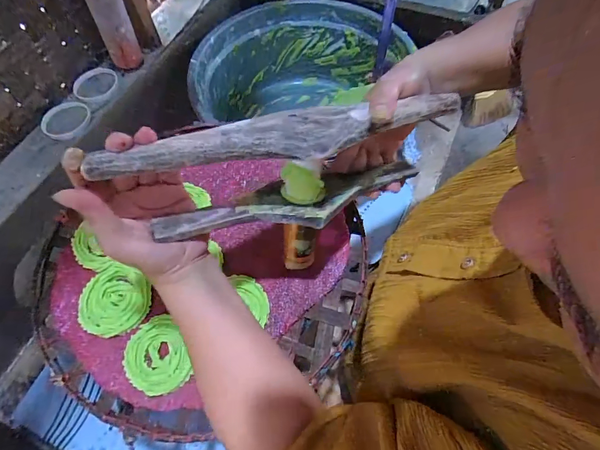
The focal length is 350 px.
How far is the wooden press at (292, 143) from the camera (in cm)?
30.4
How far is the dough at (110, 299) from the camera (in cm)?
39.5
